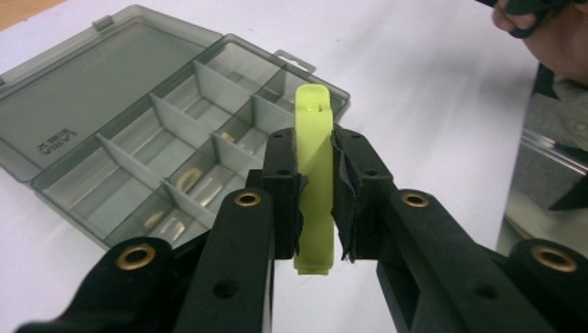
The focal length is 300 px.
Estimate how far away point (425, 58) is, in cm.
35.8
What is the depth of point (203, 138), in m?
0.233
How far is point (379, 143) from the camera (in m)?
0.282
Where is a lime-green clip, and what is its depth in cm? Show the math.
Pixel: (312, 262)
Endpoints: (314, 85), (314, 274)
Size in pixels = 274 - 85 = 189 px
Actual size ≈ 6.2 cm
Depth = focal length · actual size / size in pixels = 300 · 6.2 / 189 = 9.8 cm
